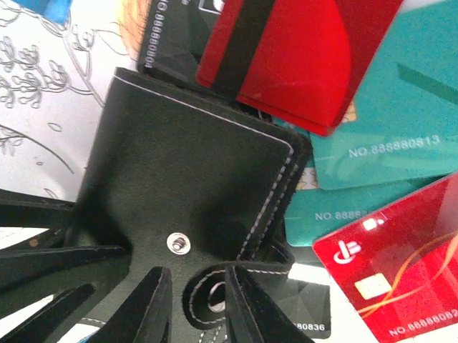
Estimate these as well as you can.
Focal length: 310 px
### Which of the red credit card at [408, 260] or the teal card at [424, 130] leaves more empty space between itself and the bottom of the image? Answer in JSON.
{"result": "the teal card"}

### Measuring x from the photo's centre, increasing to the right, is the red credit card at [408, 260]'s horizontal error negative or positive? Answer in JSON.
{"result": "positive"}

### Which way, right or left, should the teal card at [424, 130] be pushed, as seen from the camera, to bring it to the middle of the picture? Answer in JSON.
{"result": "left"}

### Discarding the one that sits lower in the picture, which of the teal card at [424, 130] or the red credit card at [408, 260] is kept? Answer in JSON.
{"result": "the teal card"}

